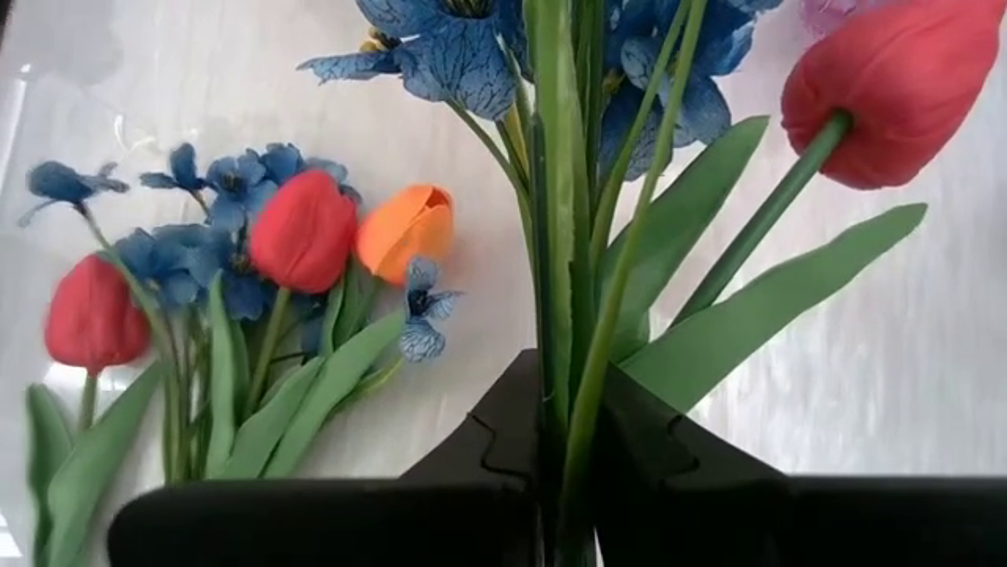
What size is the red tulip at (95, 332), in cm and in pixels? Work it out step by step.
Real size ≈ 4.1 cm
Opposite edges: (64, 276), (113, 364)
Size in the image = √((113 - 64)² + (364 - 276)²) = 101 px
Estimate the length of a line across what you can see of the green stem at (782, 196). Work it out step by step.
Real size ≈ 5.5 cm
Opposite edges: (688, 317), (847, 114)
Size in the image = √((847 - 688)² + (317 - 114)²) = 258 px
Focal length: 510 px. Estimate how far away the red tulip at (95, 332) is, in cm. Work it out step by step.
Depth = focal length × real size / size in the image = 510 × 4.1 / 101 = 20.7 cm
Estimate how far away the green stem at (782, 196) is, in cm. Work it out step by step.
Depth = focal length × real size / size in the image = 510 × 5.5 / 258 = 10.9 cm
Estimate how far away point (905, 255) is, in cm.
20.6
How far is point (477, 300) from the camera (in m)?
0.22
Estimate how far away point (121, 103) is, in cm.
26.1
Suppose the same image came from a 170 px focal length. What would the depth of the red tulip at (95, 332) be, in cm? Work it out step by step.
Depth = focal length × real size / size in the image = 170 × 4.1 / 101 = 6.9 cm
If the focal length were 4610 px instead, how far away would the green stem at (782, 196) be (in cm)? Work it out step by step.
Depth = focal length × real size / size in the image = 4610 × 5.5 / 258 = 98.3 cm
